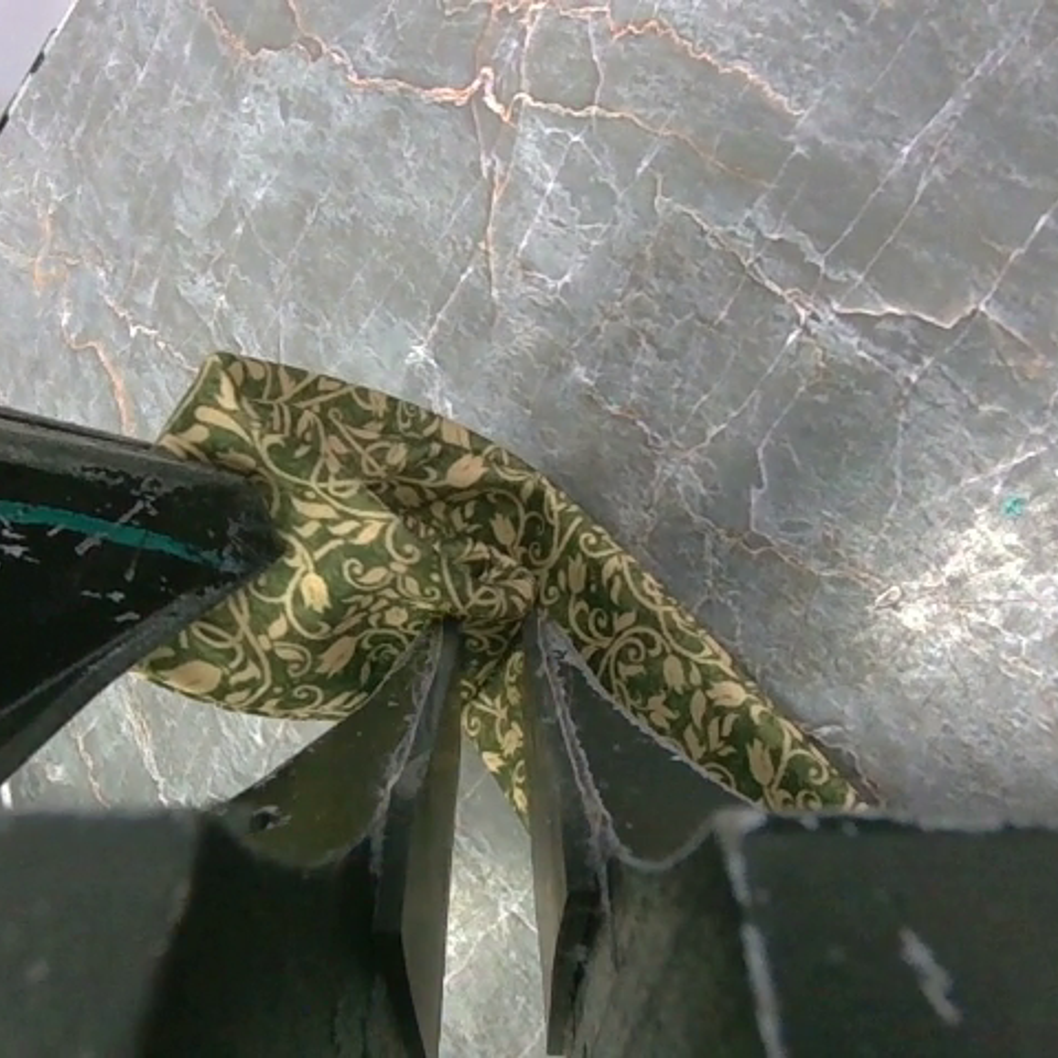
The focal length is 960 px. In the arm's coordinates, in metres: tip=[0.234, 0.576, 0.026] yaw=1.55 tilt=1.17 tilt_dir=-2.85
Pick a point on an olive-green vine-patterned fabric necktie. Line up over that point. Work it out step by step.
Olive-green vine-patterned fabric necktie: pixel (430, 530)
Going straight down, the gripper lands at: (489, 639)
Error right in the picture ~ 0.002 m
Error up in the picture ~ 0.014 m
Picture right, in the arm's axes = (cos(yaw), sin(yaw)) = (cos(1.55), sin(1.55)) = (0.021, 1.000)
Picture up, in the arm's axes = (-sin(yaw), cos(yaw)) = (-1.000, 0.021)
Move = error right * picture right + error up * picture up = 0.002 * (0.021, 1.000) + 0.014 * (-1.000, 0.021) = (-0.014, 0.002) m
Goal = tip + move = (0.234, 0.576) + (-0.014, 0.002) = (0.220, 0.578) m
Distance to move = sqrt((-0.014)**2 + 0.002**2) = 0.014 m
Lined up before moving (within 0.02 m)? 0.014 < 0.02, so yes
